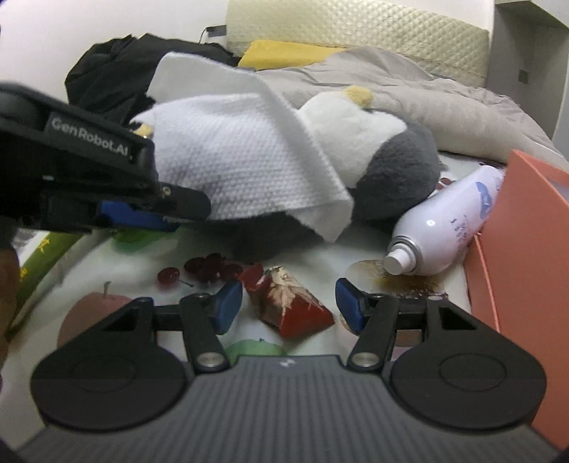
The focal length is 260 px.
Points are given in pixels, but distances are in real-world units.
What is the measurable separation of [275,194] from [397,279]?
0.125 metres

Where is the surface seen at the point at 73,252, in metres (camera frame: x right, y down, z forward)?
(-0.230, 0.035, 0.210)

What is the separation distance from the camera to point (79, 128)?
68mm

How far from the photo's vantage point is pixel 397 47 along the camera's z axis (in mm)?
1330

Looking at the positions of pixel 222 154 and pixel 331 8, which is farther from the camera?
pixel 331 8

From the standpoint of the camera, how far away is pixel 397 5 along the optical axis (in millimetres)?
1167

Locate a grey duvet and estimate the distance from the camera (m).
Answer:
[427,100], 0.419 m

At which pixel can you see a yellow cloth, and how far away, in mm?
[281,53], 1361 mm

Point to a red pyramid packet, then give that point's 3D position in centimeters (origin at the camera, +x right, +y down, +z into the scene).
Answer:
(295, 306), at (0.4, 5.2, 15.2)

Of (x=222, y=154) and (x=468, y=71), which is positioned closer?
(x=222, y=154)

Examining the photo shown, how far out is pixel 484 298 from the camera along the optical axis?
0.512ft

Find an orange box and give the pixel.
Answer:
(526, 256)

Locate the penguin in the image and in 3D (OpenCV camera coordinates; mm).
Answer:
(395,167), at (84, -42, 197)

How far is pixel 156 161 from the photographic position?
0.539 ft

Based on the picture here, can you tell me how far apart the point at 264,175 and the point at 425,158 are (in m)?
0.144

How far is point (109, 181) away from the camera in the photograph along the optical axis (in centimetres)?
8.9

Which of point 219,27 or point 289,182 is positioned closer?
point 289,182

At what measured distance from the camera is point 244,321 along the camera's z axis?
0.175 m

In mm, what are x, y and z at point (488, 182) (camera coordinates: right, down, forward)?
(231, -44, 241)

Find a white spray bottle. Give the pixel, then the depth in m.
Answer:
(448, 228), 0.186 m

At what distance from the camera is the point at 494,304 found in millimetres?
140

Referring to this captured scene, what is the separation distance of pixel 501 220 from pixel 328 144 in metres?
0.158

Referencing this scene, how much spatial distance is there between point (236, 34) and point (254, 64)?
1.569 ft
